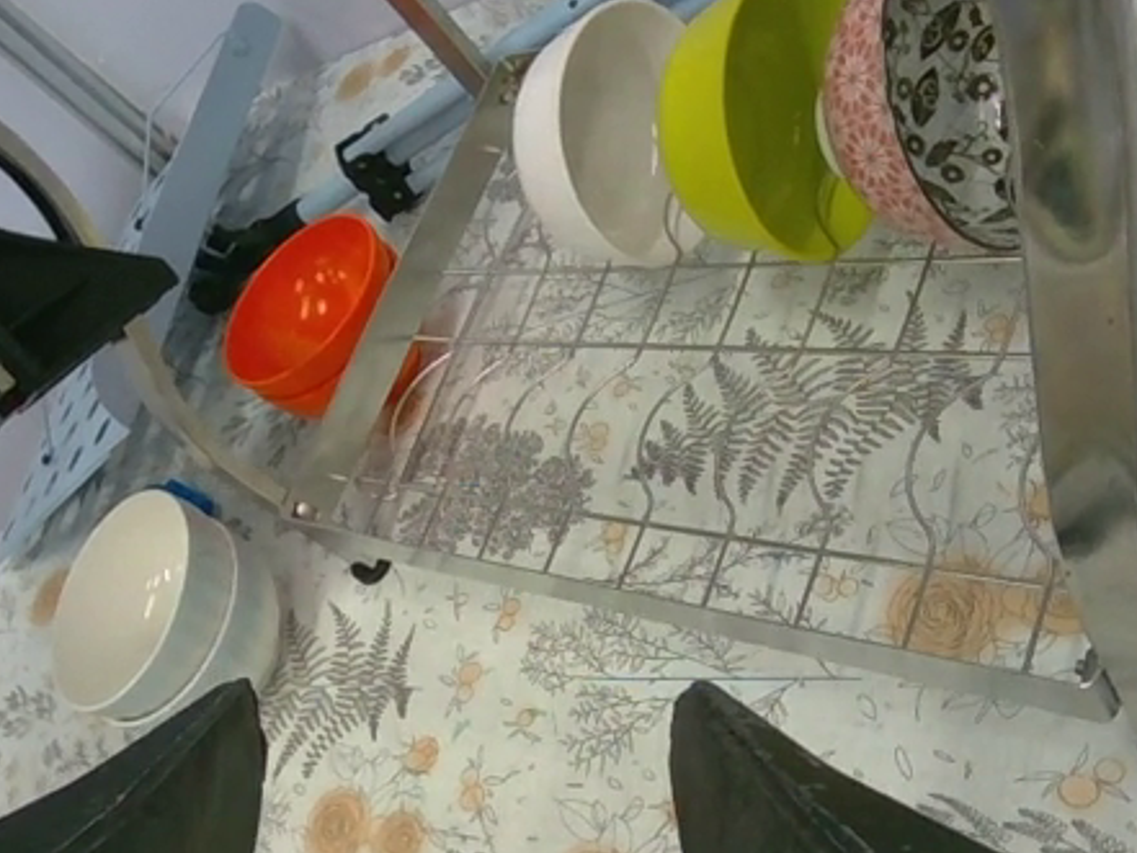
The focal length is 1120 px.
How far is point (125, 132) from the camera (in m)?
1.015
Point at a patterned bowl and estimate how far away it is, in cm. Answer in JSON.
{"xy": [939, 39], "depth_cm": 33.3}
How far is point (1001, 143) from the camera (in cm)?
33.3
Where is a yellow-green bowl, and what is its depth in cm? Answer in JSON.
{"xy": [767, 199], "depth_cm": 40.8}
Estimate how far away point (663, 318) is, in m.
0.549
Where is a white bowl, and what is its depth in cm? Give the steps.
Location: (583, 112)
Edges: (591, 11), (612, 260)
Size in the image = sqrt((612 - 591)^2 + (260 - 11)^2) = 250 px
Actual size ≈ 10.1 cm
Distance from the camera = focal length * actual size / size in the image = 1120 * 10.1 / 250 = 45.2 cm
